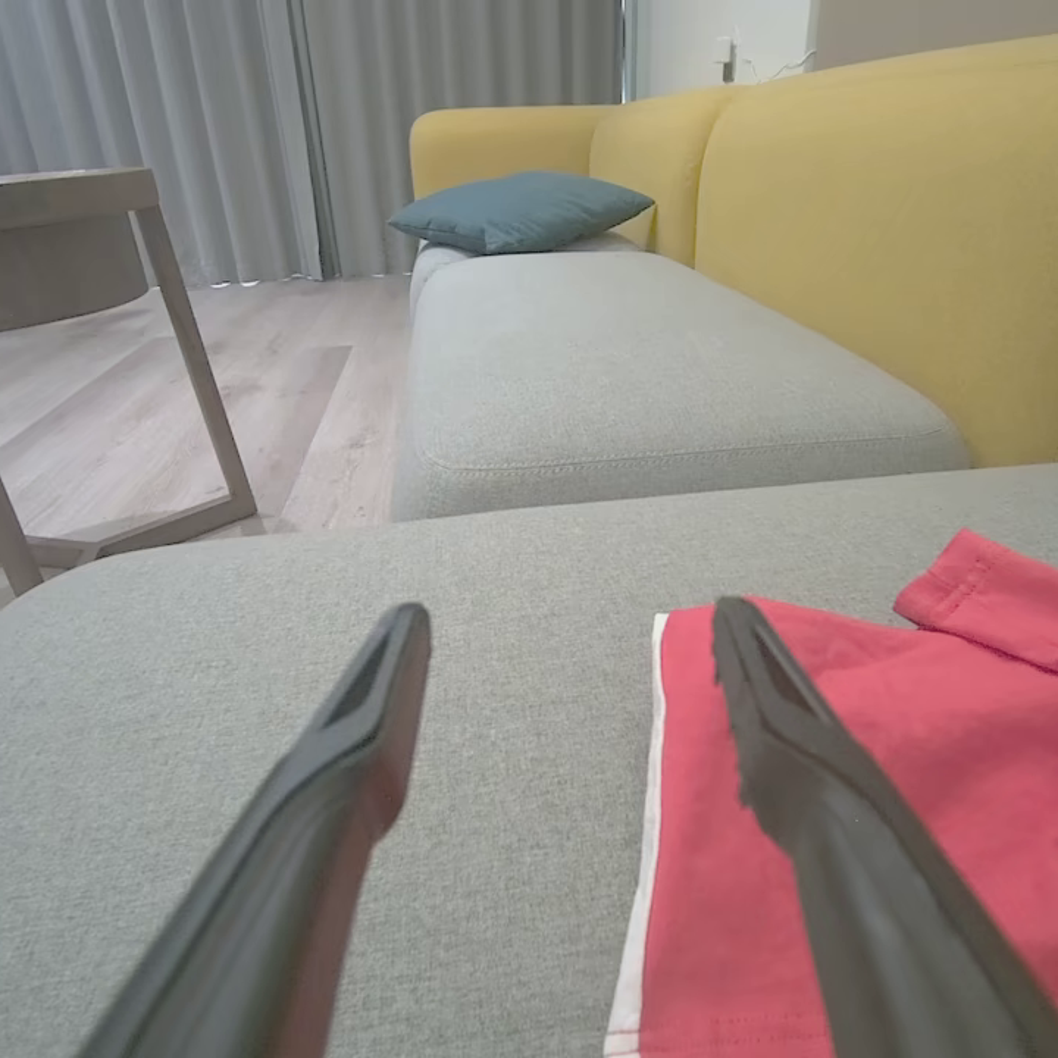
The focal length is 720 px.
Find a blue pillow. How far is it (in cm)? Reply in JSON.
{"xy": [525, 210], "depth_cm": 162.1}
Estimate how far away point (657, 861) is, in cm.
20.7
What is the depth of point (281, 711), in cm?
30.5
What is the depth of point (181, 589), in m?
0.408
